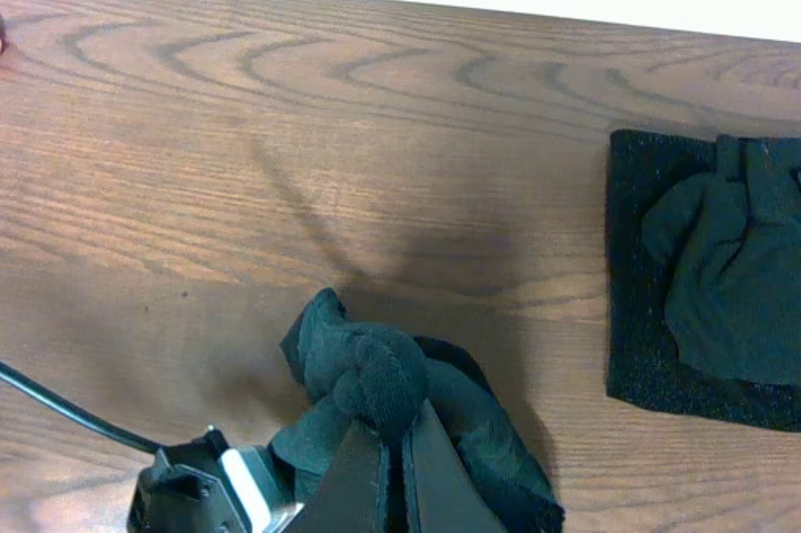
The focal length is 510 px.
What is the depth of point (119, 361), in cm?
47.5
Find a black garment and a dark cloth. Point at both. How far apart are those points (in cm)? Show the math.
Black garment: pixel (775, 229), depth ≈ 41.6 cm
Dark cloth: pixel (657, 159), depth ≈ 47.9 cm
Offset across the image ≈ 9.5 cm
Depth offset = 47.9 - 41.6 = 6.3 cm
Straight-line distance = √(offset across the image² + depth offset²) = √(9.5² + 6.3²) = 11.4 cm
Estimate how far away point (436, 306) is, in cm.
49.2
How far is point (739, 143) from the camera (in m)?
0.460
